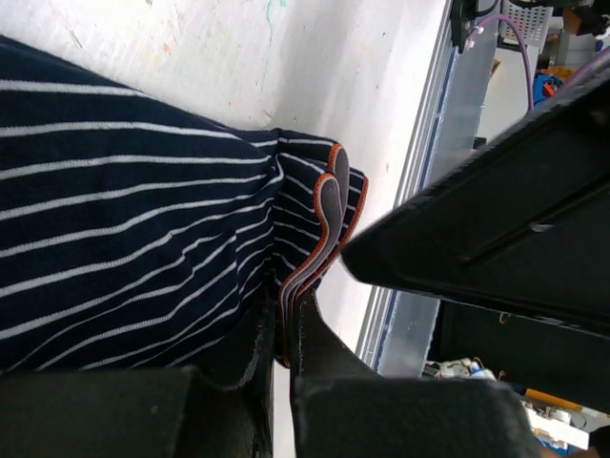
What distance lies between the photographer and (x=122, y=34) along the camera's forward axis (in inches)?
3.24

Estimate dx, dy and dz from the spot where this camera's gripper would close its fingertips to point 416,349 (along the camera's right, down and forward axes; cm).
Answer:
(18.1, 17.0, 46.4)

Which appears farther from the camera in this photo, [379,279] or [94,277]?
[379,279]

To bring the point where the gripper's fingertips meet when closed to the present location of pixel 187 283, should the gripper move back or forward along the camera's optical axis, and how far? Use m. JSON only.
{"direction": "back", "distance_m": 0.045}

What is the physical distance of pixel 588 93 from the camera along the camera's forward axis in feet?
0.283

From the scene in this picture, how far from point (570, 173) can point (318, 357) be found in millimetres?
77

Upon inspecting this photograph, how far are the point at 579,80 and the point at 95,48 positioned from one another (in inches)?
4.23

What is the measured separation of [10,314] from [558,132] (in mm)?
126

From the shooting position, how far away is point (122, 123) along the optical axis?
78 mm

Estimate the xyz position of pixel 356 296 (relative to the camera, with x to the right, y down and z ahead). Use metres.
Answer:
(0.035, 0.049, 0.282)

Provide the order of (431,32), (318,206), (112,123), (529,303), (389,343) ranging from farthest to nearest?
(389,343)
(431,32)
(318,206)
(529,303)
(112,123)

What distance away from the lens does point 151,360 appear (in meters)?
0.099

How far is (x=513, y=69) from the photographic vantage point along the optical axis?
2.977m

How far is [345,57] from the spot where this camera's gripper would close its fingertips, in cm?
12.2

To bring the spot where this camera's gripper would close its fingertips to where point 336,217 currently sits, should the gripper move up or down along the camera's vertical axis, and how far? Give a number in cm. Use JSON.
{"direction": "up", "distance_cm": 3.0}

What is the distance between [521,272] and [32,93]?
11.6 centimetres

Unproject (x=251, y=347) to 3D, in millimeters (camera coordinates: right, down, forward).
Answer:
(-14, 27, 87)

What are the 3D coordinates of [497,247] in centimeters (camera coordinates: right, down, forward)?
(5.1, 0.4, 10.2)

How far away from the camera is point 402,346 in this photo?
1.594 feet

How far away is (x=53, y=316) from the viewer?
0.072m

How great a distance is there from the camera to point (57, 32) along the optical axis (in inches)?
2.79

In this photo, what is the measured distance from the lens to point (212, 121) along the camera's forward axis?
109 millimetres

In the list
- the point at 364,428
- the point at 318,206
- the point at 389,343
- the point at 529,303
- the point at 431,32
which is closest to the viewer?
the point at 364,428

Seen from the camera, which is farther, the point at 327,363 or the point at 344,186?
the point at 344,186

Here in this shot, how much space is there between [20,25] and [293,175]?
79 mm

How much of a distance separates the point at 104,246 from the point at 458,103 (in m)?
0.567

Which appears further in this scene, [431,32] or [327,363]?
[431,32]
